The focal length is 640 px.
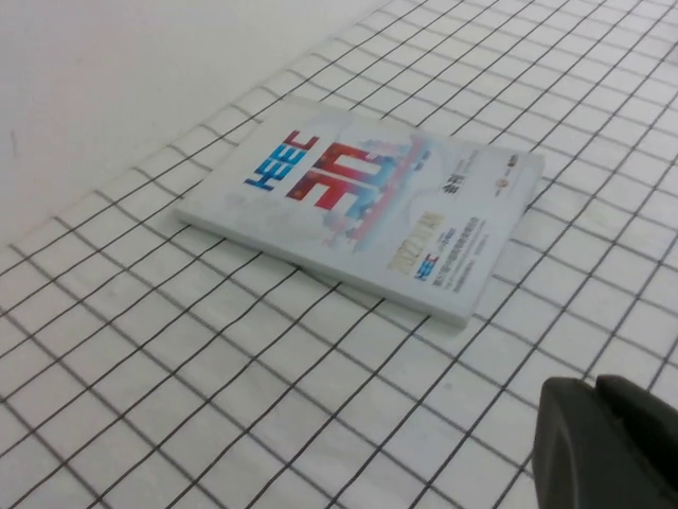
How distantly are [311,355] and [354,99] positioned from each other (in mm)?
362

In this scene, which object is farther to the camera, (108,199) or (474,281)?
(108,199)

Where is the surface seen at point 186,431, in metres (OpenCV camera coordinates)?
(-0.105, 0.120, 0.458)

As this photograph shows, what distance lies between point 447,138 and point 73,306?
0.39 metres

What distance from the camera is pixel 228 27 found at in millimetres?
693

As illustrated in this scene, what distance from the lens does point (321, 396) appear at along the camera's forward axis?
474 mm

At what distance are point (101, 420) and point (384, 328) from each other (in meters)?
0.22

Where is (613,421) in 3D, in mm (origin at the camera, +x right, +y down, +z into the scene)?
(40, 23, 92)

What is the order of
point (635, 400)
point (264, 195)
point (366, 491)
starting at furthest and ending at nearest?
point (264, 195) > point (366, 491) > point (635, 400)

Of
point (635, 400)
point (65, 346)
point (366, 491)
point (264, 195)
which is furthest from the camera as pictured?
point (264, 195)

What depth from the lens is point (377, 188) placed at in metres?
0.61

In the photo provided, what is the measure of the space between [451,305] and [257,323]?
0.516ft

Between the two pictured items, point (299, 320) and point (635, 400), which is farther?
point (299, 320)

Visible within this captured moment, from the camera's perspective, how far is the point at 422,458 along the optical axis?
43.7cm

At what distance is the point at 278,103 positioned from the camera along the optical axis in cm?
73.9

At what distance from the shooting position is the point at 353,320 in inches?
20.52

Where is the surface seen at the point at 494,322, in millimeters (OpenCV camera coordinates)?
(128, 48, 516)

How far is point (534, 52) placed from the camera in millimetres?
803

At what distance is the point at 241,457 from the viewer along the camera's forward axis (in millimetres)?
442

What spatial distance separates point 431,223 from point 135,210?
0.935 feet

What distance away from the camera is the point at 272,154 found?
65.5 cm

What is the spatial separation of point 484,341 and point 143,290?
0.29 metres

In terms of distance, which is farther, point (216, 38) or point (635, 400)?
point (216, 38)
